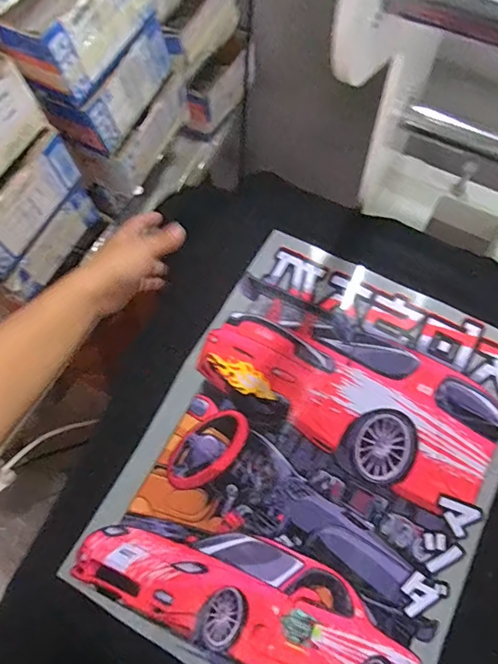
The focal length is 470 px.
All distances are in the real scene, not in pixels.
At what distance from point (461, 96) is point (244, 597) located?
2.211ft

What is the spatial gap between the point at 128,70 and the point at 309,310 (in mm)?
337

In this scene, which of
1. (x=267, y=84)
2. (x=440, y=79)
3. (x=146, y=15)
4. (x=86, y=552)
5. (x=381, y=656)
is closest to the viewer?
(x=381, y=656)

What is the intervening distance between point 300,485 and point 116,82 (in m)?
0.470

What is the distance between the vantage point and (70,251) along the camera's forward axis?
60.4 cm

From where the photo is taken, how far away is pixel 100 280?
461mm

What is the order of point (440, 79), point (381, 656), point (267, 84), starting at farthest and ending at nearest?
point (267, 84) → point (440, 79) → point (381, 656)

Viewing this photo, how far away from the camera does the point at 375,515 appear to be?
1.412 ft

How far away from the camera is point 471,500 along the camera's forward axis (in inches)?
16.81

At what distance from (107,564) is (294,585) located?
0.173m

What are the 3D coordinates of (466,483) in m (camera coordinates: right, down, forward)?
(0.201, 0.140, 0.433)

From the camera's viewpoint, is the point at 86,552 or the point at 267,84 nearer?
the point at 86,552

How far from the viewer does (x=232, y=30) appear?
705 mm

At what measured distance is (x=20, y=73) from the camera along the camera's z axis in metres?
0.421

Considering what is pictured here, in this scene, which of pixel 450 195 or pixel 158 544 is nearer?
pixel 158 544

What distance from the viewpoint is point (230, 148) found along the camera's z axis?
80.2 cm

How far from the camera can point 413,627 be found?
1.306 feet

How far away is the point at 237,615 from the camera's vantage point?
410 mm

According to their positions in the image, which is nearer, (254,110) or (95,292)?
(95,292)

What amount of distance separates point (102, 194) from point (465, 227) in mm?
532

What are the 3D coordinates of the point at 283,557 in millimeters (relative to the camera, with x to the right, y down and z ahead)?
(31, 204, 424)

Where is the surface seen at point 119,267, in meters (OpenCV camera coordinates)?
(-0.131, -0.065, 0.473)

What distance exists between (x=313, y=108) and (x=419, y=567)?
2.321 ft
